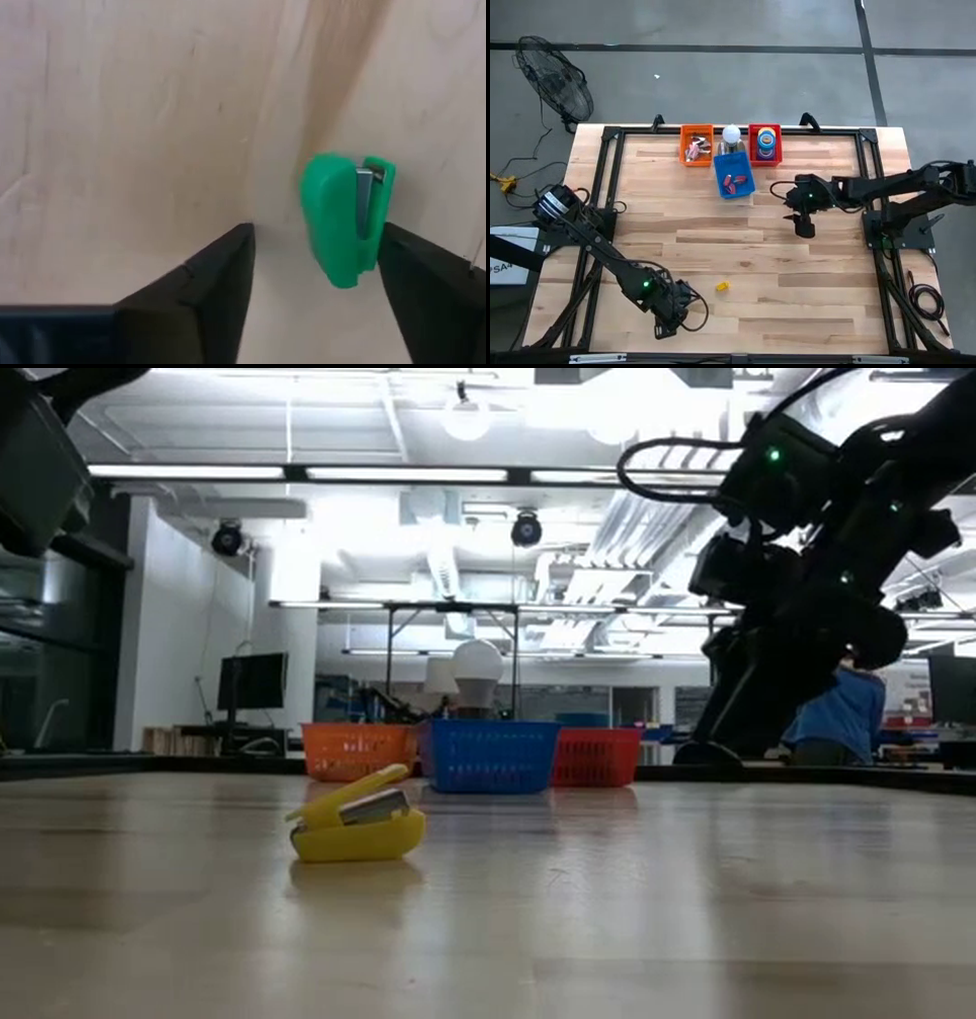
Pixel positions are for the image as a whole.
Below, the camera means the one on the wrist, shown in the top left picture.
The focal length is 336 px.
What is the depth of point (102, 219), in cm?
8.8
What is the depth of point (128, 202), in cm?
8.9
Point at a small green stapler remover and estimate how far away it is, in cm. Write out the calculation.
Position in the image: (345, 216)
Edge pixels: (328, 278), (351, 159)
Apparent span = √((351 - 328)² + (278 - 159)²) = 121 px
True span ≈ 3.3 cm
Depth = focal length · true span / apparent span = 336 · 3.3 / 121 = 9.2 cm
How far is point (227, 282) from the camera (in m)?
0.072
